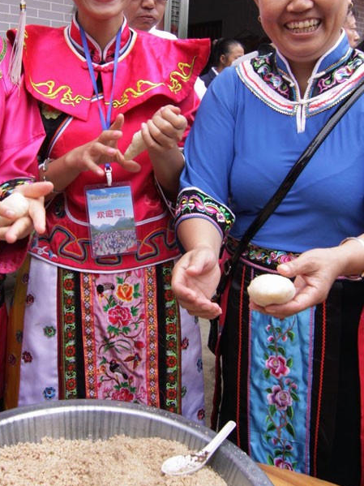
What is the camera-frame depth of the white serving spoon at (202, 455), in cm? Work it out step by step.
Edge pixels: (161, 472), (235, 427)
Actual size across the view: about 14.6 cm
Size in the image = sqrt((235 - 161)^2 + (472 - 427)^2) = 87 px
Focal length: about 570 px
Depth = focal length * actual size / size in the image = 570 * 14.6 / 87 = 95.7 cm
